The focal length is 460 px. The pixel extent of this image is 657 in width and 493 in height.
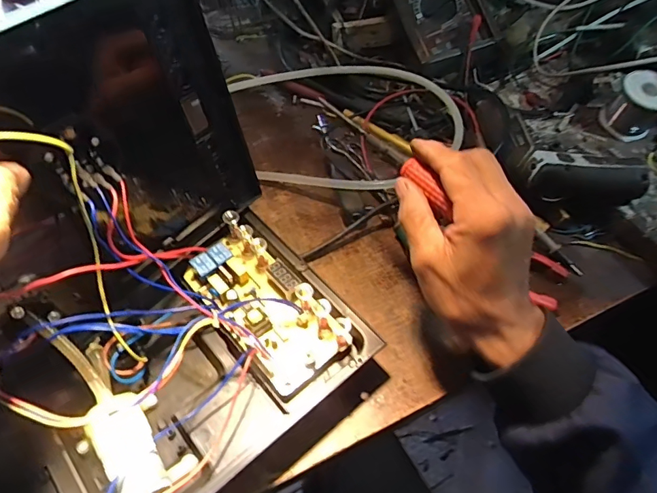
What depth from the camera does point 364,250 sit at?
0.44 m

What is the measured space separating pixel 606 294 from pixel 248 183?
0.35 metres

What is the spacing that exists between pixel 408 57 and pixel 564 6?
0.26 m

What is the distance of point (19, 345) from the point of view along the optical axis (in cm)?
31.5

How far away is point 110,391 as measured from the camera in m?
0.33

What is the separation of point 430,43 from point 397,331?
1.196ft

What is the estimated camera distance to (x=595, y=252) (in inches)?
17.60

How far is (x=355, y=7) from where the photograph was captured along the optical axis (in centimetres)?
63.9

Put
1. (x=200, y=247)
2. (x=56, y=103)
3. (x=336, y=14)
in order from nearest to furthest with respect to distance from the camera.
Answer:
(x=200, y=247) < (x=336, y=14) < (x=56, y=103)

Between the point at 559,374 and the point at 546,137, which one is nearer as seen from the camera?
the point at 559,374

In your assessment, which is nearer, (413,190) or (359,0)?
(413,190)

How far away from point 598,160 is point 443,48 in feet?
0.78

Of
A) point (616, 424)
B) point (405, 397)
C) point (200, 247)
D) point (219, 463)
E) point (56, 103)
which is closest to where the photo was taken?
point (616, 424)

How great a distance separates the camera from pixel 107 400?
325 mm

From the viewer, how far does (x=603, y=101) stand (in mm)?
535

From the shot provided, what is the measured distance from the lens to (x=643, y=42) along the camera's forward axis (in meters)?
0.55

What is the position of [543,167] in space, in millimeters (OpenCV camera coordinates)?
(199, -73, 416)

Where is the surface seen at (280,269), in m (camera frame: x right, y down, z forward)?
(-0.039, 0.018, 0.378)

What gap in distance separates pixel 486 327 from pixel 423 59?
1.236 ft

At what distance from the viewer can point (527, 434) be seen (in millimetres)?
289

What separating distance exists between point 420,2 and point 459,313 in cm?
44.4

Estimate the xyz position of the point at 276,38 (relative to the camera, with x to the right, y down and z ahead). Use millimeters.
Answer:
(-75, -299, 664)

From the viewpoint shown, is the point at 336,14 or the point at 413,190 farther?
the point at 336,14
